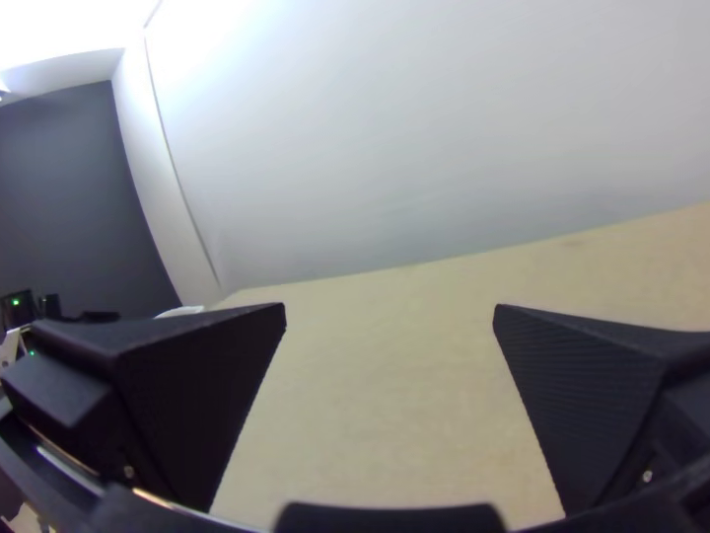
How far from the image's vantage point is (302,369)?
42.9 centimetres

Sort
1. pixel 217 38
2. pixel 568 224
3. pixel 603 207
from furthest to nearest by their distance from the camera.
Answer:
pixel 217 38 > pixel 568 224 > pixel 603 207

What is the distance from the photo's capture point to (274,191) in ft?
3.081

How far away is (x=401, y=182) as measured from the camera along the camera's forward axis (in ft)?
2.362

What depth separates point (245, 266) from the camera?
117.4 centimetres

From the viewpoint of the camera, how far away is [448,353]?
1.116 feet

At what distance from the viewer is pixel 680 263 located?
24.7 cm

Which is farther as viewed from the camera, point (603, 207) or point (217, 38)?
point (217, 38)

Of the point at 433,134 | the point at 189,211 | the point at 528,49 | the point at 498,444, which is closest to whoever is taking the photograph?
the point at 498,444

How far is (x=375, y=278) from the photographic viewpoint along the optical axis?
660 millimetres

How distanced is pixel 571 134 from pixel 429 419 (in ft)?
1.787

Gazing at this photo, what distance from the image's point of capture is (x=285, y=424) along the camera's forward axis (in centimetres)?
32.6

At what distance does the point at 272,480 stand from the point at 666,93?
798mm

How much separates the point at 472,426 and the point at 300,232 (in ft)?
2.580

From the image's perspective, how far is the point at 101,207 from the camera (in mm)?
1391

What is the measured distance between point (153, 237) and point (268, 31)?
1319 mm

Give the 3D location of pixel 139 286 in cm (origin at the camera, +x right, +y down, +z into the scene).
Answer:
(-115.8, 14.1, 155.2)

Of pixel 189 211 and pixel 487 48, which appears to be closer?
pixel 487 48

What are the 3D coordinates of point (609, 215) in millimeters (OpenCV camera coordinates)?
(484, -84, 509)

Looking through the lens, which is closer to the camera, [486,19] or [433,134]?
[486,19]

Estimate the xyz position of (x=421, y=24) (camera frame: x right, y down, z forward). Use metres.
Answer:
(0.122, -0.479, 0.540)

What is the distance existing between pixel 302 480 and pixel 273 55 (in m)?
0.901

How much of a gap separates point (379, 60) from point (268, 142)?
396 mm
